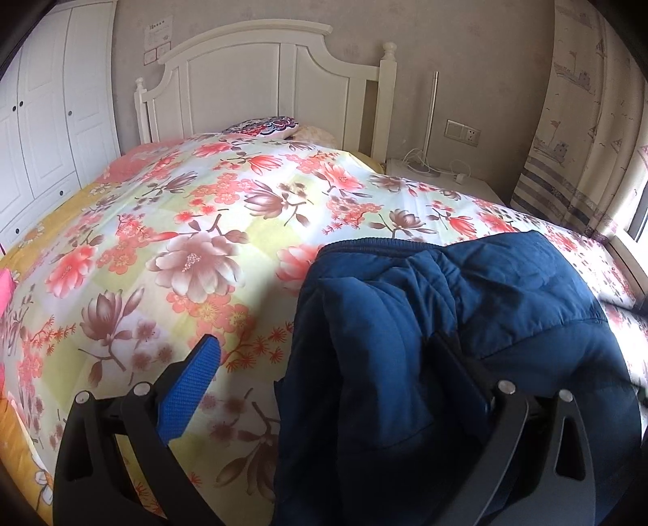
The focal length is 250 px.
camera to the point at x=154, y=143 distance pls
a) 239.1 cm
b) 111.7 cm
b
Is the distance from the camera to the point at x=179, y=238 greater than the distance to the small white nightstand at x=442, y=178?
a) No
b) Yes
a
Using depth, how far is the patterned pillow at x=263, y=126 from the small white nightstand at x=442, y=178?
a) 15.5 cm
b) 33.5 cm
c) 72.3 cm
c
